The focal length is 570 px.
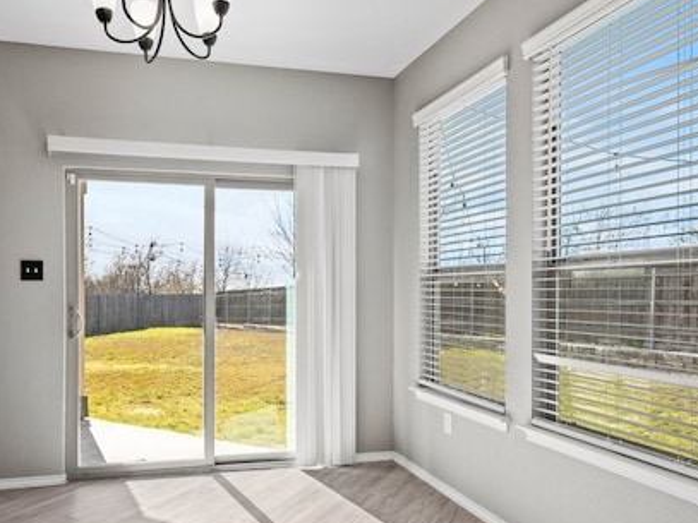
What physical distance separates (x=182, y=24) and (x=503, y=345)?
2.50 metres

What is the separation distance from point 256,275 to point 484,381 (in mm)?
1604

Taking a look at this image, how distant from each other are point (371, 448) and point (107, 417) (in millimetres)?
1816

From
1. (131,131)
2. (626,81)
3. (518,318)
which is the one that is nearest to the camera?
(626,81)

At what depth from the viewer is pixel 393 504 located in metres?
3.20

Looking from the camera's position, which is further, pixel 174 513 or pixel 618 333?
pixel 174 513

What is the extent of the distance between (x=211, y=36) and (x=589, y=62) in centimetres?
155

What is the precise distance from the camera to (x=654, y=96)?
224 cm

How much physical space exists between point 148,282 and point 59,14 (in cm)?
162

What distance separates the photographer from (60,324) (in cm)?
329

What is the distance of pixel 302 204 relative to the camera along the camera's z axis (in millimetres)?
3833

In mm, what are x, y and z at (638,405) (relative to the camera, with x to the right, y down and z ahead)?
(1053, 536, 2247)

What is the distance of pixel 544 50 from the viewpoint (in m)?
2.73

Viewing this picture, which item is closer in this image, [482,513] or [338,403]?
[482,513]

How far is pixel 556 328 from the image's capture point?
2659mm

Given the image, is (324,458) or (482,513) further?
(324,458)

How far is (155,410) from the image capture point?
3.55 m

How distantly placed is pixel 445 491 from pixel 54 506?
2.23 metres

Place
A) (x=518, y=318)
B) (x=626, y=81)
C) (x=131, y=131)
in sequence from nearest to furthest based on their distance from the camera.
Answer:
(x=626, y=81), (x=518, y=318), (x=131, y=131)

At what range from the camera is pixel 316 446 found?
3802 mm

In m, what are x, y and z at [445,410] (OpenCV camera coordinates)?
(0.55, 0.89, 3.44)

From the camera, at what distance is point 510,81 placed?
298cm

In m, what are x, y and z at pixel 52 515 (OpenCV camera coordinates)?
(-1.58, 1.35, 2.79)
